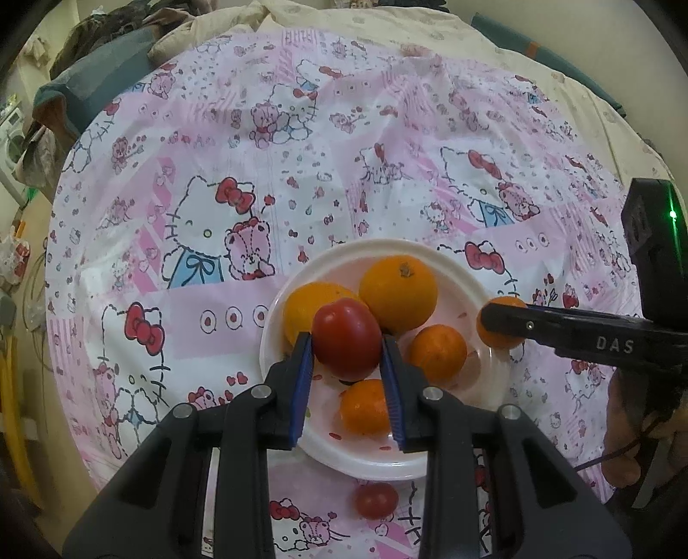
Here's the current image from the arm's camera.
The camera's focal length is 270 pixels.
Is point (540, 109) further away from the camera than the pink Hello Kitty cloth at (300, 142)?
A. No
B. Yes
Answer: B
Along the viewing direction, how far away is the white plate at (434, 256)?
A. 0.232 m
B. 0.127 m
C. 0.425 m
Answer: A
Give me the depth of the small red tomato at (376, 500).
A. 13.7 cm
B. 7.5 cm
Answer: A
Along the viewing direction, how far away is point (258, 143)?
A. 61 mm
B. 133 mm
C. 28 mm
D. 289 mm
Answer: D
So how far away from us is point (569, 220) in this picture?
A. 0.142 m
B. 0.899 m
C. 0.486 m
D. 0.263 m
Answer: D
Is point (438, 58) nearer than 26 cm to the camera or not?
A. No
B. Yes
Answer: A
